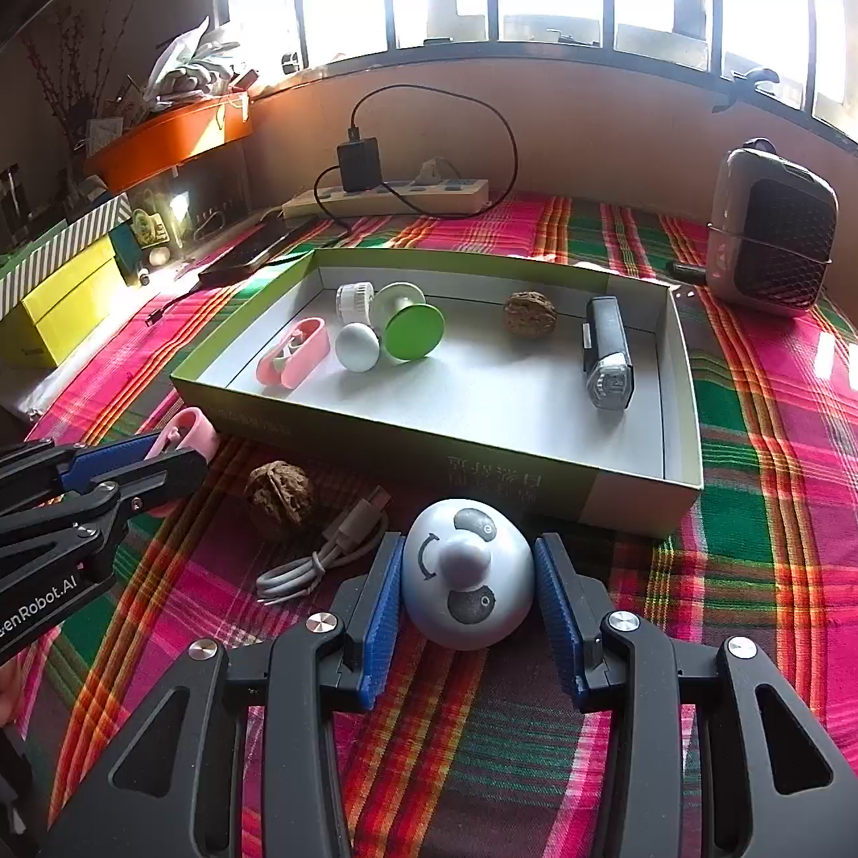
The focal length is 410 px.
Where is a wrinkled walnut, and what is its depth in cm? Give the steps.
Position in the image: (528, 315)
Opposite edges: (503, 315), (556, 315)
Size in pixels = 556 - 503 = 53 px
Real size ≈ 2.9 cm
Distance from the camera = focal length × real size / size in pixels = 410 × 2.9 / 53 = 22.4 cm
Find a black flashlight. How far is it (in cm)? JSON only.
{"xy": [607, 352], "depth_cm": 17.6}
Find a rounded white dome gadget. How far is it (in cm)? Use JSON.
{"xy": [466, 578], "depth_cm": 10.2}
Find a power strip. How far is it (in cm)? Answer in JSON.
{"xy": [391, 197], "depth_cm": 39.3}
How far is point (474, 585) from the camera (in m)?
0.102
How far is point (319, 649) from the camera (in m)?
0.070
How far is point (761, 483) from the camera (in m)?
0.156
